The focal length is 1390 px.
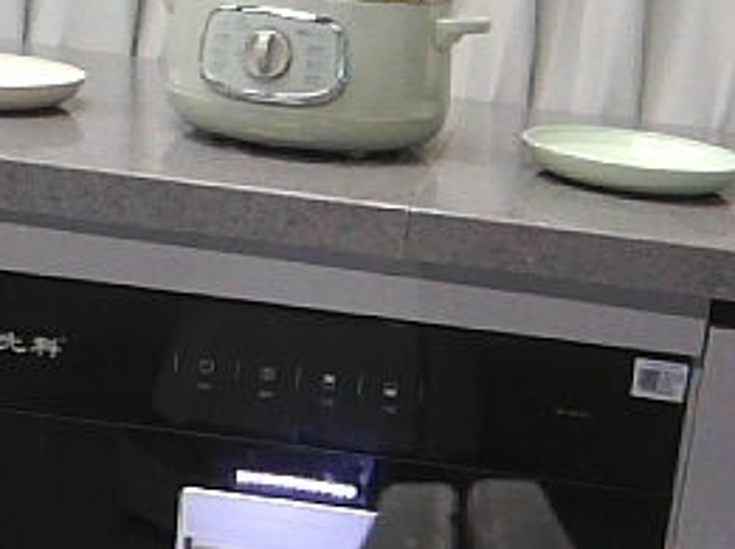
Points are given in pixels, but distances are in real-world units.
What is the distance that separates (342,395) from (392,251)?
0.411 ft

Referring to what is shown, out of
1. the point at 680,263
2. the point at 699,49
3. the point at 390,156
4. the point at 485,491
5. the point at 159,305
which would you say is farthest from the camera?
the point at 699,49

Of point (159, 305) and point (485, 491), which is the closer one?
point (485, 491)

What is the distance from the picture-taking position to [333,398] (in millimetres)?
1073

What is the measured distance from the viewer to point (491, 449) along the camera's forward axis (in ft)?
3.50

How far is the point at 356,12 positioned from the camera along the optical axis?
1106 mm

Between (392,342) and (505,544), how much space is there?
0.95 metres

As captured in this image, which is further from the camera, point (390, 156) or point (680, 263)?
point (390, 156)

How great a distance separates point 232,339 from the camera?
107.1 cm

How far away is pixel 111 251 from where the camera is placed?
1.06 metres

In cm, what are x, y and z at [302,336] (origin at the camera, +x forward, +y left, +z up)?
(106.3, 4.8, -4.7)

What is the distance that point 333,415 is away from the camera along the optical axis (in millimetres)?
1077

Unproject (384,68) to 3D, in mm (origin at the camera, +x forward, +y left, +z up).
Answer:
(1127, -14, 165)

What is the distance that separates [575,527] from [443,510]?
0.99 m

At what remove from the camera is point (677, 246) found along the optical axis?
0.99 metres

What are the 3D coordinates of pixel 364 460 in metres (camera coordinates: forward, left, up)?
(1.083, 0.002, -0.142)

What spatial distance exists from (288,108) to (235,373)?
0.21 meters

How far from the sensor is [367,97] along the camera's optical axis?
1123 millimetres

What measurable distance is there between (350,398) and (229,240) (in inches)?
5.93

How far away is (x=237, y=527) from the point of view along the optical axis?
1.11 m

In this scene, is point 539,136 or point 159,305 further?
point 539,136

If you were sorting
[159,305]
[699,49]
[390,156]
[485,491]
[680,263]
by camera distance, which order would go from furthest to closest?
1. [699,49]
2. [390,156]
3. [159,305]
4. [680,263]
5. [485,491]

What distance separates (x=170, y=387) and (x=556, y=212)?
0.32m
